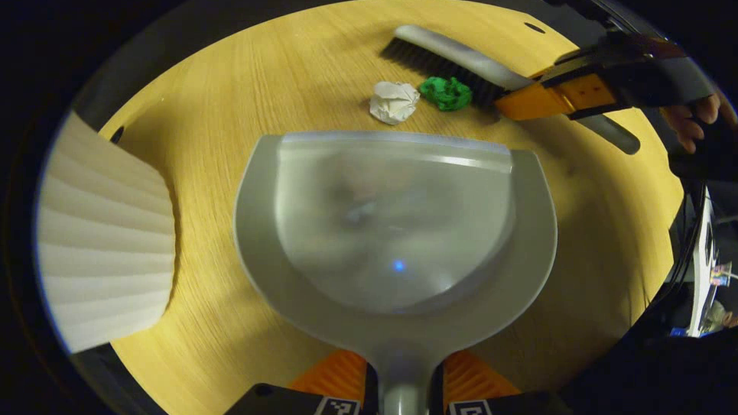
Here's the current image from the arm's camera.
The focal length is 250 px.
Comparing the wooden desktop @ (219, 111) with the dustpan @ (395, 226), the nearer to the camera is the dustpan.
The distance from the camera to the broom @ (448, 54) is 17.1 cm.
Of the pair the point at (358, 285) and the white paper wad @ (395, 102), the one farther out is the white paper wad @ (395, 102).
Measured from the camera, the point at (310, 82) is 20.6 cm away.
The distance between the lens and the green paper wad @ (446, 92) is 18.7 cm.
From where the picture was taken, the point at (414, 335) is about 11.4 cm away.
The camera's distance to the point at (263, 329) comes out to 15.3 cm.
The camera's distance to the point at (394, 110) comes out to 18.4 cm.
